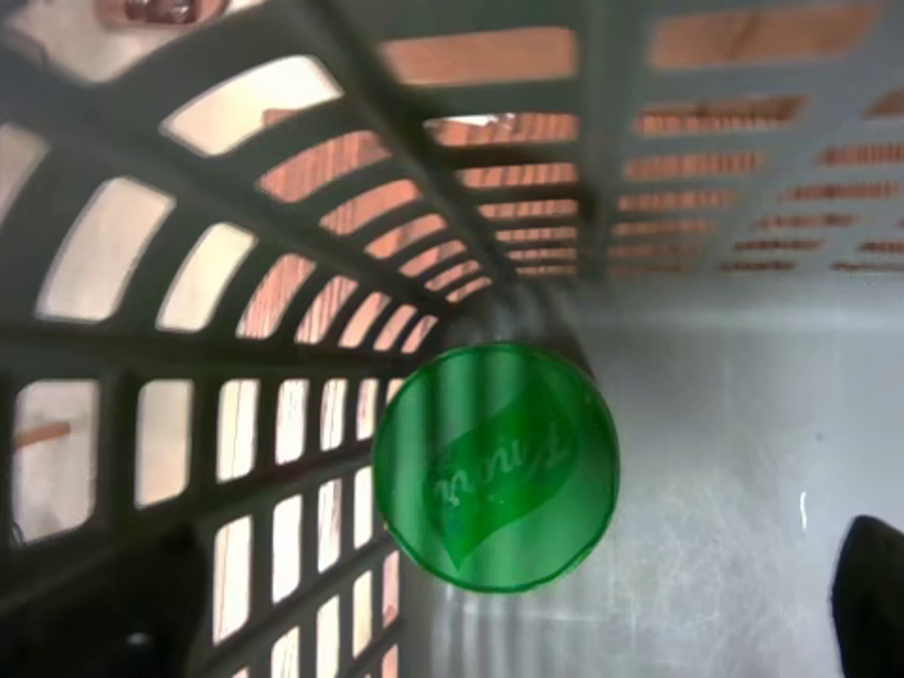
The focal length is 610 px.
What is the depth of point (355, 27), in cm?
8.4
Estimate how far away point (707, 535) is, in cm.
23.0
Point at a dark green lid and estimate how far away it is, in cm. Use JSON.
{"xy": [498, 464], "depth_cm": 16.1}
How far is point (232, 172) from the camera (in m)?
0.10
